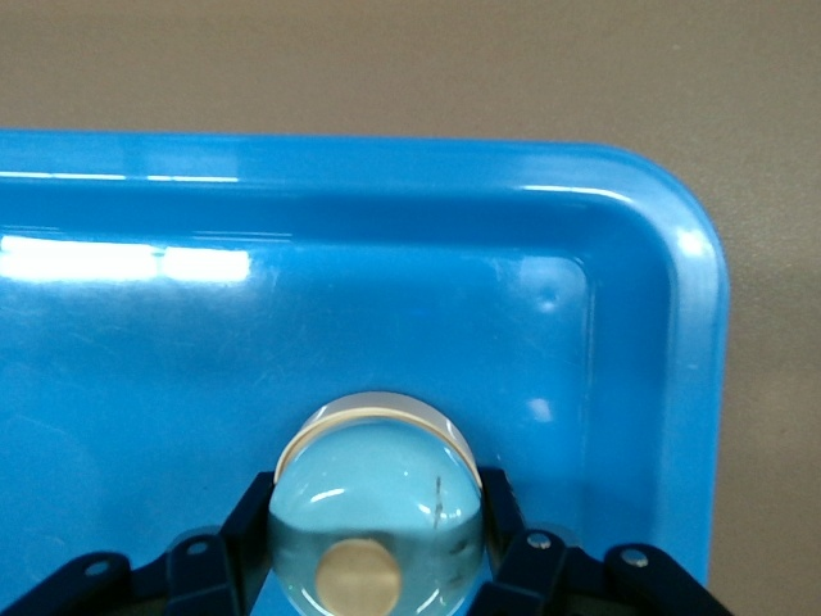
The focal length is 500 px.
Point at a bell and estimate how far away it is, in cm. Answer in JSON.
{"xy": [379, 513], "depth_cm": 12.0}
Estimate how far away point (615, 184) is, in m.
0.117
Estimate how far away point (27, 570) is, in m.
0.165
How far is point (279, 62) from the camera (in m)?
0.153
